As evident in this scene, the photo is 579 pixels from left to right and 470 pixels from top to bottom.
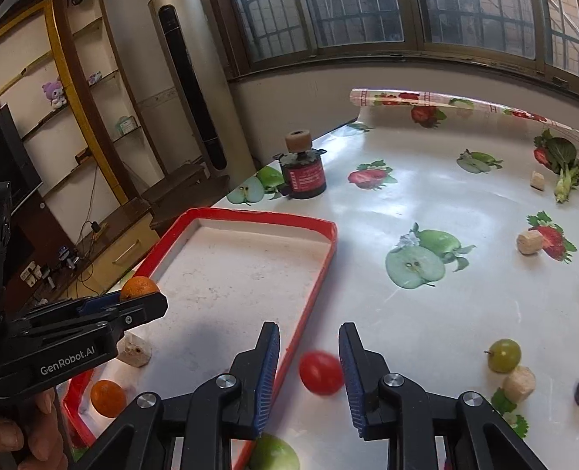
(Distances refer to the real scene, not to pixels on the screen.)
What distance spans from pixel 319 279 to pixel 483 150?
415 mm

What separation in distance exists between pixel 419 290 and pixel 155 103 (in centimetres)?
220.2

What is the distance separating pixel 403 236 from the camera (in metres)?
0.271

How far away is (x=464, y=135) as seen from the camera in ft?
1.370

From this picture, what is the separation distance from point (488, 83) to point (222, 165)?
1769 mm

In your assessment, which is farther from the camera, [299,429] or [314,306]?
[314,306]

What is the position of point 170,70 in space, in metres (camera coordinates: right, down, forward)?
(-0.842, -1.163, 1.485)

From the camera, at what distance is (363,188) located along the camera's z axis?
36.0cm

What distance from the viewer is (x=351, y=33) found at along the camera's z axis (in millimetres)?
1249

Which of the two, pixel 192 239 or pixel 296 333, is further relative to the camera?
pixel 192 239

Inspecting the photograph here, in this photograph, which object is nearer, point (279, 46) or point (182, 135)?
point (279, 46)

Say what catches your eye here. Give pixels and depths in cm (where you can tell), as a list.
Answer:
- green grape-like fruit (504, 354): 12.8 cm
- held orange (139, 287): 17.3 cm
- tray (322, 257)
- red tomato (321, 373): 15.1 cm

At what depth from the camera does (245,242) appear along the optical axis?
312 mm

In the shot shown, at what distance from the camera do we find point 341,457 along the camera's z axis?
0.424 ft

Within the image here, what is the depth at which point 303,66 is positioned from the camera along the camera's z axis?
4.578ft

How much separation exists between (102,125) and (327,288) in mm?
1951

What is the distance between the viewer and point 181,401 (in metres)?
0.065

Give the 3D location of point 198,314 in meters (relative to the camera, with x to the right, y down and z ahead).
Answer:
(-0.092, 0.077, 0.248)
